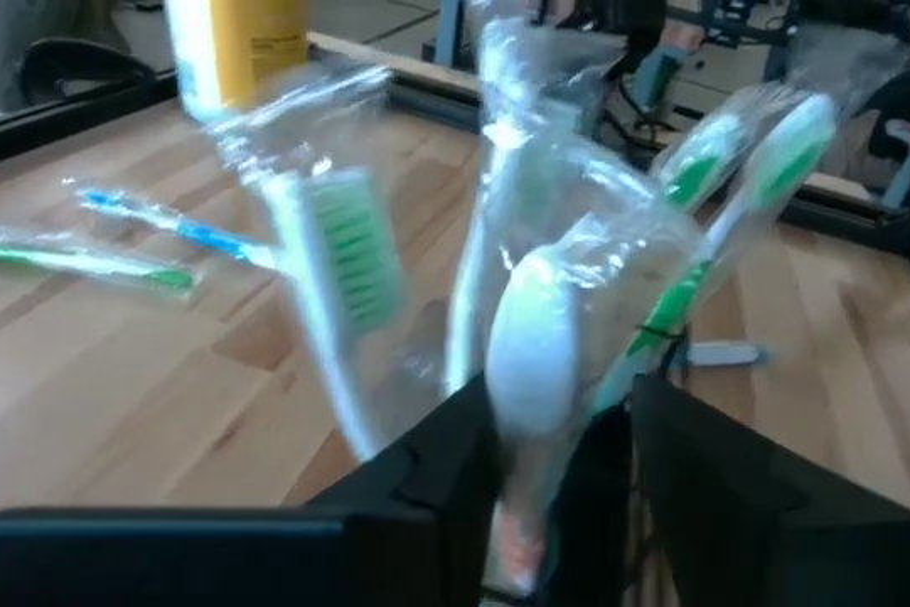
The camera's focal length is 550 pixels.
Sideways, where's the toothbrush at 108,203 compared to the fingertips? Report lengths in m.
Something like 0.288 meters to the left.
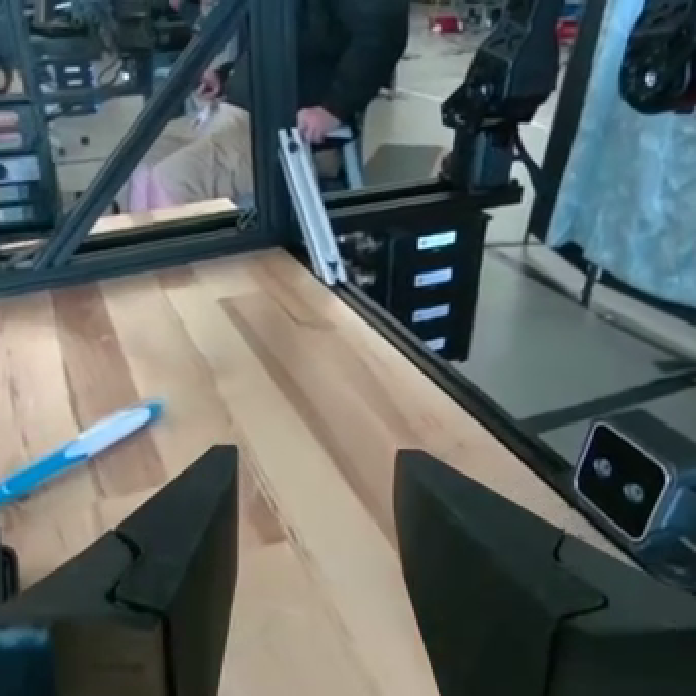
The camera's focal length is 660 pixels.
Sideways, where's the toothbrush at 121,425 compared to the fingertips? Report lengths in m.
Something like 0.092 meters to the left.
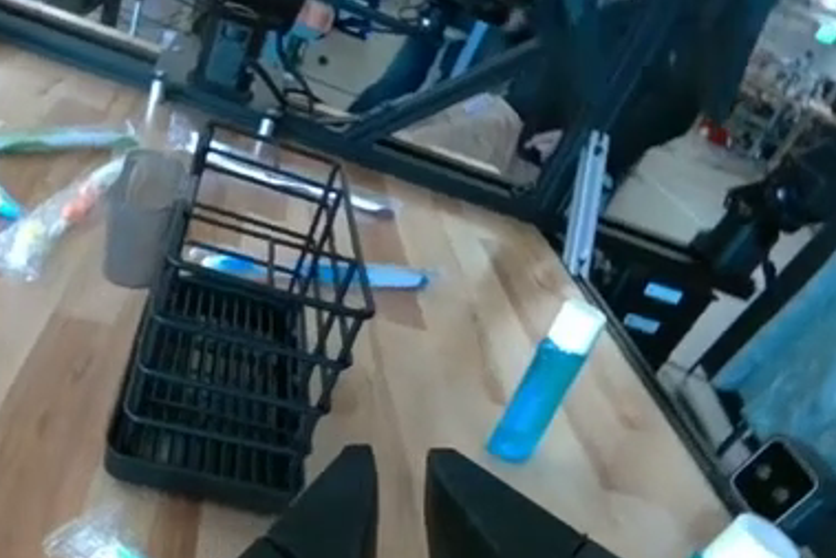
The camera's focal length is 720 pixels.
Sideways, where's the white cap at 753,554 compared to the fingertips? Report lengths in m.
Something like 0.134 meters to the right.
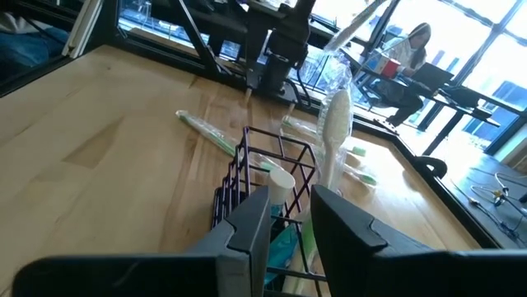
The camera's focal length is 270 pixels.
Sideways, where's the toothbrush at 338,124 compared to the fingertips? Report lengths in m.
Something like 0.027 meters to the right.
